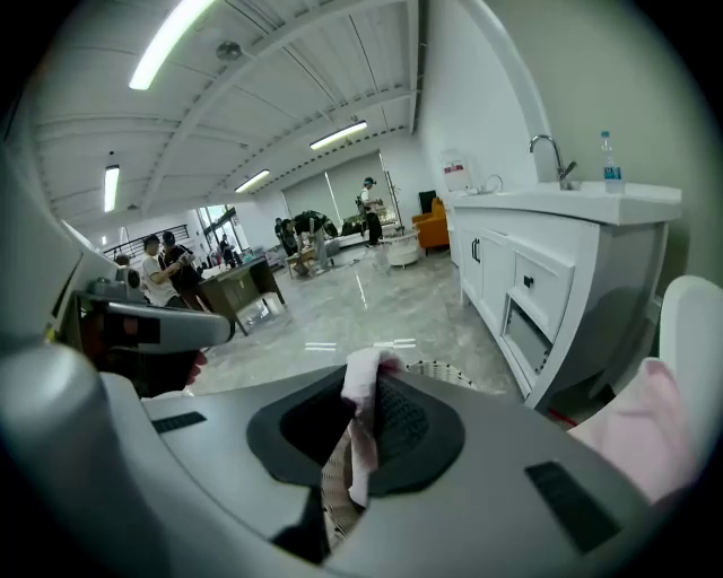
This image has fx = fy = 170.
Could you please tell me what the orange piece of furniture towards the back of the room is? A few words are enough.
An orange armchair

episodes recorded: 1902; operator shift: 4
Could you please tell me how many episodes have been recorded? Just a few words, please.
1902 episodes

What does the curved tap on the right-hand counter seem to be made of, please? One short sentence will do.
The tap seems to be made of shiny metal.

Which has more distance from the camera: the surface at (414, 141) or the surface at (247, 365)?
The surface at (414, 141).

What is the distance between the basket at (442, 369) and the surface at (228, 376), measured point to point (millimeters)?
1624 millimeters.

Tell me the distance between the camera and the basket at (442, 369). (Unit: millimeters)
417 millimeters.

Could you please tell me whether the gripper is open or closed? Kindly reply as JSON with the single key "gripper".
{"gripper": "closed"}

